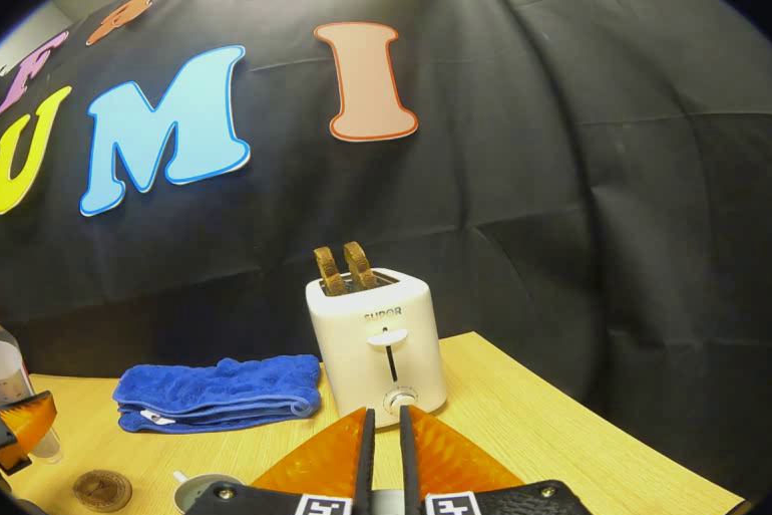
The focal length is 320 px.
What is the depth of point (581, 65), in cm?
35.2
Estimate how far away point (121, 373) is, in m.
0.434
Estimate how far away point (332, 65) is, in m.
0.456
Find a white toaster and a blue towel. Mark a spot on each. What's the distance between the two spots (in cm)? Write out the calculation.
White toaster: pixel (375, 323), depth ≈ 28.4 cm
Blue towel: pixel (174, 399), depth ≈ 34.4 cm
Difference in the image plane ≈ 31.5 cm
Depth difference = 34.4 - 28.4 = 6.0 cm
Total distance = √(difference in the image plane² + depth difference²) = √(31.5² + 6.0²) = 32.1 cm
